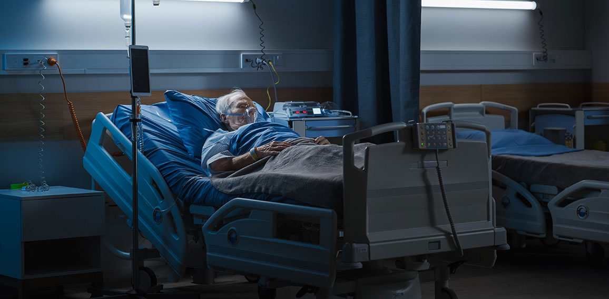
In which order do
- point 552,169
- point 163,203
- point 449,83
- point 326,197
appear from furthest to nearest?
1. point 449,83
2. point 552,169
3. point 163,203
4. point 326,197

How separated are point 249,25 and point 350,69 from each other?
77cm

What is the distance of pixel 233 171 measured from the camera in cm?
316

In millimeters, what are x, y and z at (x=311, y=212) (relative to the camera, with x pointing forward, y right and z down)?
(2428, 25, 226)

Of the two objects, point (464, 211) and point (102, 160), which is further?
point (102, 160)

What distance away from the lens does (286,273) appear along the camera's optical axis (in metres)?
2.51

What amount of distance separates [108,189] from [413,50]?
202cm

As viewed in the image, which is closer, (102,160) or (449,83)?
(102,160)

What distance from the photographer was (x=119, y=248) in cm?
423

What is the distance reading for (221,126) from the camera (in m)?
3.81

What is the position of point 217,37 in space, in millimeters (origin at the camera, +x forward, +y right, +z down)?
(4559, -580, -753)

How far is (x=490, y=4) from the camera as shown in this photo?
5.52 m

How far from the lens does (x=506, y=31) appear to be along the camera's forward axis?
5.73m

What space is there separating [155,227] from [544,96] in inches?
152

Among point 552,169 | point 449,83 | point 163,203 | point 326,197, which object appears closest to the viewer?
point 326,197

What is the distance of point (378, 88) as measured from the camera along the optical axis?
4.59m

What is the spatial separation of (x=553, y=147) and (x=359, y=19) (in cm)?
157

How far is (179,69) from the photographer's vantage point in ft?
14.3

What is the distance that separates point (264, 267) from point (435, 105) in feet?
9.32

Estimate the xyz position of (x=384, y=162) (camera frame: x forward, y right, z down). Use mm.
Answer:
(2449, 289, 46)

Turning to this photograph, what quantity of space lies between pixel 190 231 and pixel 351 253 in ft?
3.74

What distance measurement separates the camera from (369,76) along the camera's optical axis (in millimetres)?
4555

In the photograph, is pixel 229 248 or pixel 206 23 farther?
pixel 206 23
